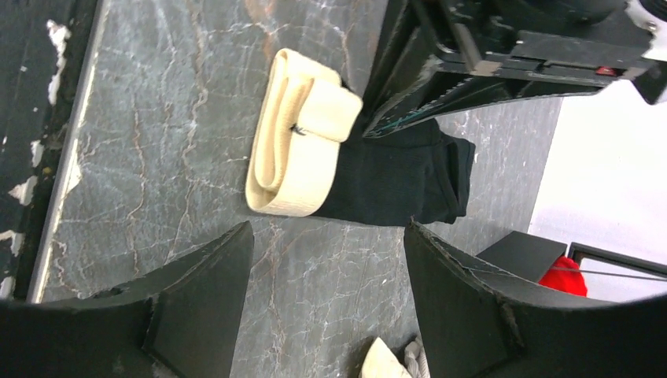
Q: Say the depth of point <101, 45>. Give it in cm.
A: 11.3
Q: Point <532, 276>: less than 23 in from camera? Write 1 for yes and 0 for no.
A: 1
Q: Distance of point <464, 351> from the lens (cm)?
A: 8.2
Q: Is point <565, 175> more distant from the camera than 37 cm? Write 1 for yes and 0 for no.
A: 1
